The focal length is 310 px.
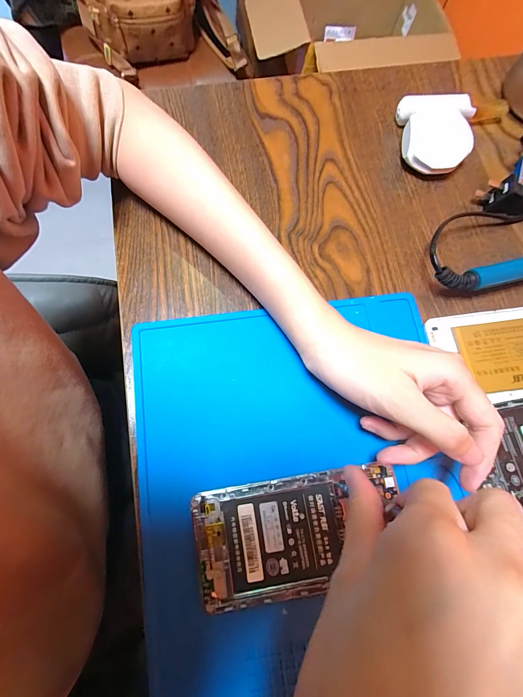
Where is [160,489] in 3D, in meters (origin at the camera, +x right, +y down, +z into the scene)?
(-0.071, 0.099, 0.208)

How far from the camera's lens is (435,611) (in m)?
0.085

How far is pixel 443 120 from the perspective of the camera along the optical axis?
0.977 ft

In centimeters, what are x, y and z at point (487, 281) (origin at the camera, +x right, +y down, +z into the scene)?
(17.5, -5.1, 25.4)

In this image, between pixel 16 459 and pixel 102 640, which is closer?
pixel 16 459

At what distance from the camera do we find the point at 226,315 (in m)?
0.245

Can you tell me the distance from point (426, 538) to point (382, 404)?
88 mm

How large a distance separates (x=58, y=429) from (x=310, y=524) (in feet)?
0.800

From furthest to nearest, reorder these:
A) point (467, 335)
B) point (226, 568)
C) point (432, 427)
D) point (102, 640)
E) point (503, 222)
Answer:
point (102, 640) > point (503, 222) > point (467, 335) > point (226, 568) > point (432, 427)

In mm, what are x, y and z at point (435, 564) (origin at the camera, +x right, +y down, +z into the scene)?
(50, 63, 90)

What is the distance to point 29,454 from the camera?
0.250 metres

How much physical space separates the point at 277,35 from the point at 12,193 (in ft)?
2.970

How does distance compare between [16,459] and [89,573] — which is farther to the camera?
[89,573]

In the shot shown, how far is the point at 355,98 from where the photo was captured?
1.073 feet

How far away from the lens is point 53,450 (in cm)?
27.6

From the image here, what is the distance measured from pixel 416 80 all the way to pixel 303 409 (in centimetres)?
36.6

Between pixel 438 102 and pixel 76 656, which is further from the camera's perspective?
pixel 438 102

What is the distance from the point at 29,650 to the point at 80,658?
76mm

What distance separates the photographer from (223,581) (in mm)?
190

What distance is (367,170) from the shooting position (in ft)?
0.990

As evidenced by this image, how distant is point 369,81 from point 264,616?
1.576ft

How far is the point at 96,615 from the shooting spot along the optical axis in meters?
0.299

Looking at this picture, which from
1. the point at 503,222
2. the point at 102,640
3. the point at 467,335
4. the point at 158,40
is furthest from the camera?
the point at 158,40
